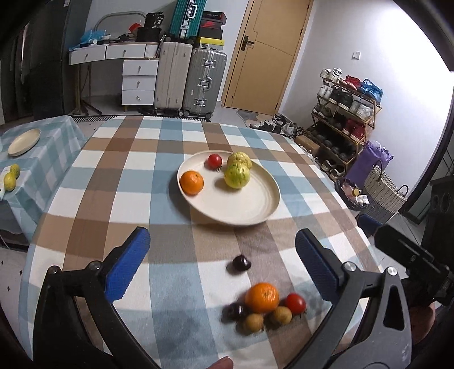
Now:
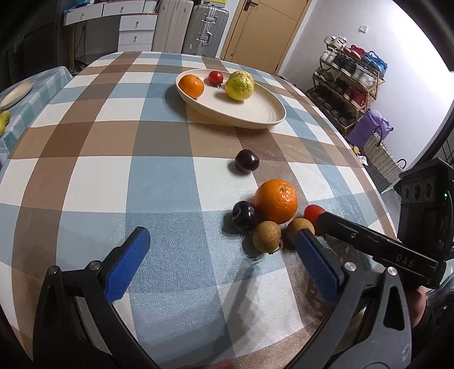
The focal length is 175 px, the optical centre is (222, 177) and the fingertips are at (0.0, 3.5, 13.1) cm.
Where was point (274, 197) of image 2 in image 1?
[258, 300]
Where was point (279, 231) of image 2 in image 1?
[260, 321]
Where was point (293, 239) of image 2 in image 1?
[274, 322]
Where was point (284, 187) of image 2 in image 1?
[267, 292]
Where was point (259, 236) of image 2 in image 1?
[246, 325]
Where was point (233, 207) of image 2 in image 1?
[229, 305]
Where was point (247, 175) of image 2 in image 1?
[242, 274]
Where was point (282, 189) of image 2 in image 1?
[265, 294]
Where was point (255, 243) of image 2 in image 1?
[244, 329]
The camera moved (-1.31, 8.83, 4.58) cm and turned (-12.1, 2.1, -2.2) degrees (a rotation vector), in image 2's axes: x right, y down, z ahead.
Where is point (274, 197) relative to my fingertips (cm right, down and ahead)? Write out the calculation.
In image 1: (258, 300)
Lens distortion: too large to triangulate
Estimated depth ≈ 14.2 cm
Right of the camera ≈ 4.4 cm
Down from the camera ≈ 1.6 cm
From the fingertips = (right, down, depth) − fingertips = (4.4, 1.6, 14.2) − (0.0, 3.5, 13.1) = (4.4, -1.9, 1.1) cm
Would closing now pinch that exact spot? no
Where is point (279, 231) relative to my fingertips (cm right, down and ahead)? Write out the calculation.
In image 1: (260, 321)
Lens distortion: too large to triangulate
Estimated depth ≈ 13.3 cm
Right of the camera ≈ 4.6 cm
Down from the camera ≈ 4.4 cm
From the fingertips = (right, down, depth) − fingertips = (4.6, 4.4, 13.3) − (0.0, 3.5, 13.1) = (4.6, 0.9, 0.2) cm
Would closing now pinch that exact spot? maybe
